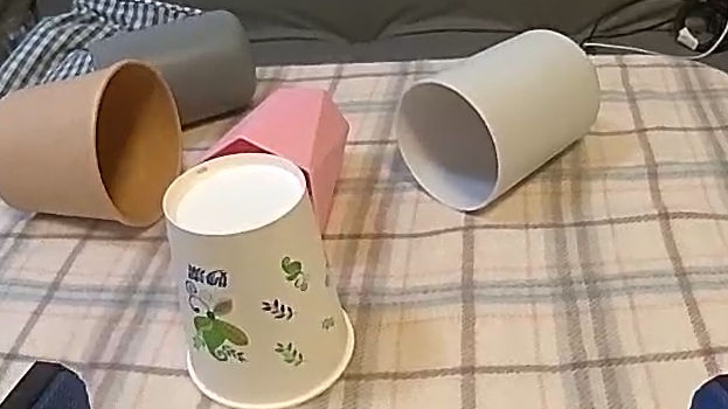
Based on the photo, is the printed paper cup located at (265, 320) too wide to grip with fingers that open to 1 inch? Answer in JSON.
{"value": true}
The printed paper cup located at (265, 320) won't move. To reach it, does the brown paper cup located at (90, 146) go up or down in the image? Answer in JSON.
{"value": "down"}
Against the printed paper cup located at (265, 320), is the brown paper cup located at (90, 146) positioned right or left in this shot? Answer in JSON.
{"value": "left"}
